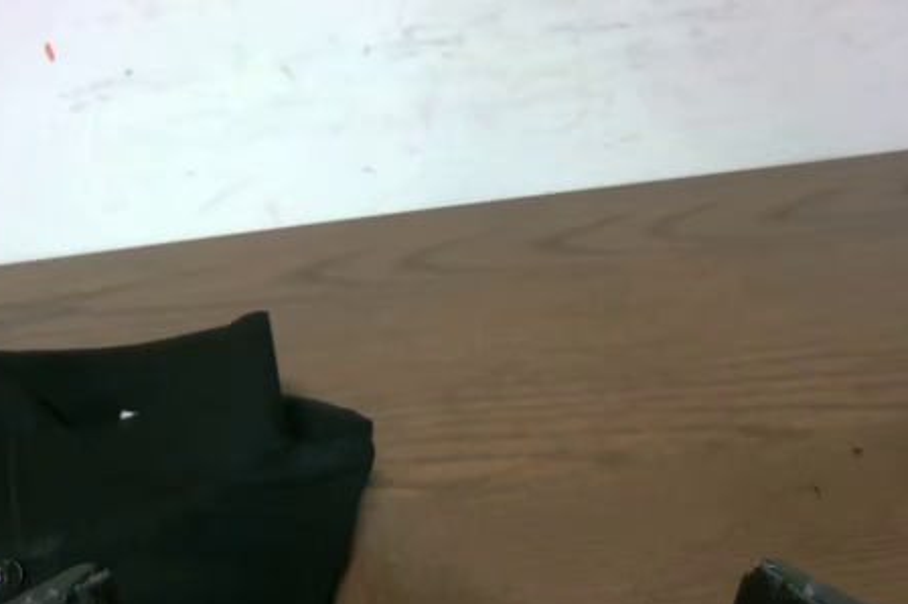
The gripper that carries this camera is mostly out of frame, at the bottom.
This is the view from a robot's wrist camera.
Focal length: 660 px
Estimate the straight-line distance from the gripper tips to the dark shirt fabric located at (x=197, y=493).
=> I'd put it at 8 in.
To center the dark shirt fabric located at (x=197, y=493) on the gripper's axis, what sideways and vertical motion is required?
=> Move the gripper 4 in to the left and 4 in down.
